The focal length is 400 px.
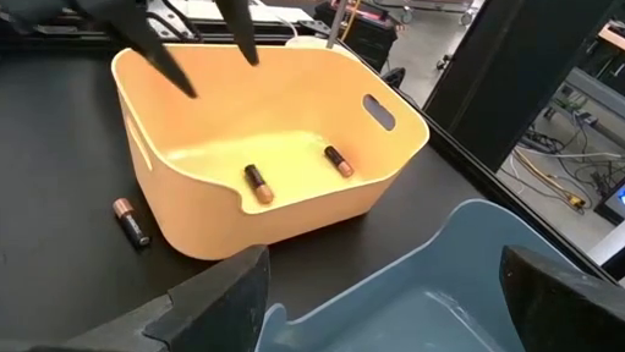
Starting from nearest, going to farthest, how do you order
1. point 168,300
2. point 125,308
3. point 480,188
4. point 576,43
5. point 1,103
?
point 168,300, point 125,308, point 1,103, point 480,188, point 576,43

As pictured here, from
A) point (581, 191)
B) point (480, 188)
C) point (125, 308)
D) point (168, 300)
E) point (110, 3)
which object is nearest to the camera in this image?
point (168, 300)

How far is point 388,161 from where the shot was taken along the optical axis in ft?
1.540

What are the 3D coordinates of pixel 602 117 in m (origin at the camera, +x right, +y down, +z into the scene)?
(1.947, -0.393, 2.507)

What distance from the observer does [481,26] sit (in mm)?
1353

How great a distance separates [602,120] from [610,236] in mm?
1475

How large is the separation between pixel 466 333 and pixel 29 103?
522 millimetres

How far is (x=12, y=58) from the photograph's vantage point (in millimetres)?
506

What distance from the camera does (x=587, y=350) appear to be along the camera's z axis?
0.220 ft

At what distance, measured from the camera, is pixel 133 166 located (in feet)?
1.316

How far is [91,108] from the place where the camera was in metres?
0.479

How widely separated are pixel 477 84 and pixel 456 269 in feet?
3.667

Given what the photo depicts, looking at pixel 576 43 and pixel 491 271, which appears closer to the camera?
pixel 491 271

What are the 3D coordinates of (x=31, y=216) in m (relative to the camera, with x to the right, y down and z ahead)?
(-0.241, 0.036, 0.356)

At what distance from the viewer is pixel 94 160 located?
1.383ft

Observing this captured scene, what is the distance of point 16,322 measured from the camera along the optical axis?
292 mm

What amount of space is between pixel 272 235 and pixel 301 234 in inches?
2.02

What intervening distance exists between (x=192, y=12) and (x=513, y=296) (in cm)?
75.0

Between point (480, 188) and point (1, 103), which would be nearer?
point (1, 103)

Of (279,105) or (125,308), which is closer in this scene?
(125,308)

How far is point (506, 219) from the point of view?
34.8 centimetres

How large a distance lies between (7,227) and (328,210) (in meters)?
0.275

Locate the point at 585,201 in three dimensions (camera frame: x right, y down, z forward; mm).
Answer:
(1540, 140, 2097)
